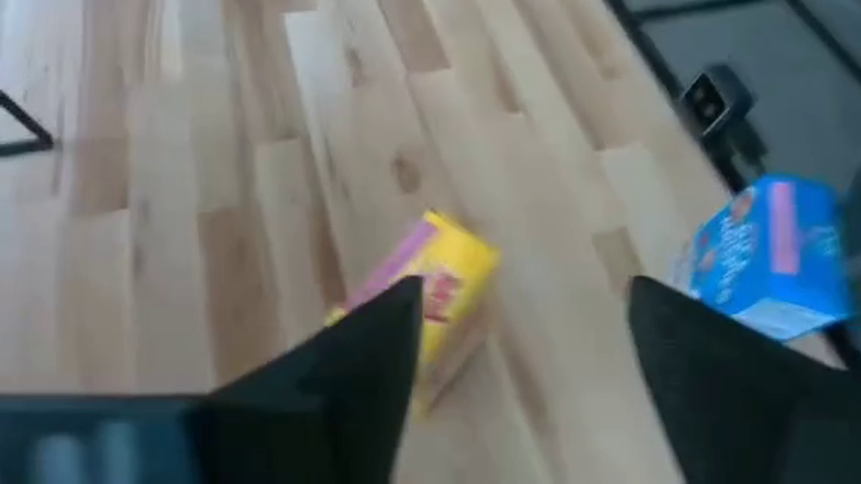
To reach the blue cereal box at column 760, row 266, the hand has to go right.
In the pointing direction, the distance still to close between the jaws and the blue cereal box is 13 cm.
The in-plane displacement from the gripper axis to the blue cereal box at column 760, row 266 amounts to 13 cm to the right and 5 cm down.
